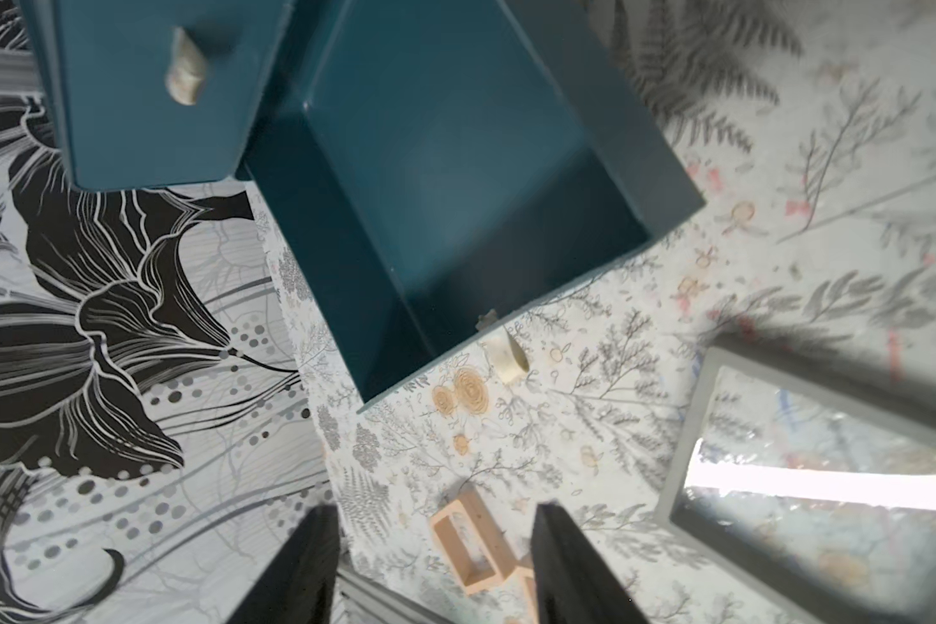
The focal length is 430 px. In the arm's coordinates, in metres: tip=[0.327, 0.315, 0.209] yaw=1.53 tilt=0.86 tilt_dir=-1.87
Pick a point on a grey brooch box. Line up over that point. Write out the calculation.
Grey brooch box: at (849, 498)
Going straight down, the gripper lands at: (719, 321)
Error right in the picture ~ 0.061 m
Error up in the picture ~ -0.065 m
Picture right, in the arm's axes = (cos(yaw), sin(yaw)) = (cos(1.53), sin(1.53)) = (0.041, 0.999)
Picture up, in the arm's axes = (-sin(yaw), cos(yaw)) = (-0.999, 0.041)
Move = error right * picture right + error up * picture up = 0.061 * (0.041, 0.999) + (-0.065) * (-0.999, 0.041) = (0.067, 0.058) m
Goal = tip + move = (0.327, 0.315) + (0.067, 0.058) = (0.394, 0.373) m
Distance to move = sqrt(0.067**2 + 0.058**2) = 0.089 m
Lined up to begin with (within 0.02 m)? 0.089 >= 0.02, so no
